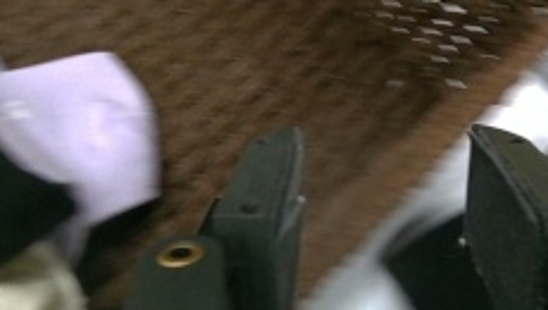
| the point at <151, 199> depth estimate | 9 in. |
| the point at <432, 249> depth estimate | 10 in. |
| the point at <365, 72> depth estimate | 10 in. |
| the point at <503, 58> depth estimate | 6 in. |
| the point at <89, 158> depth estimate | 9 in. |
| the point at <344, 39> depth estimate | 10 in. |
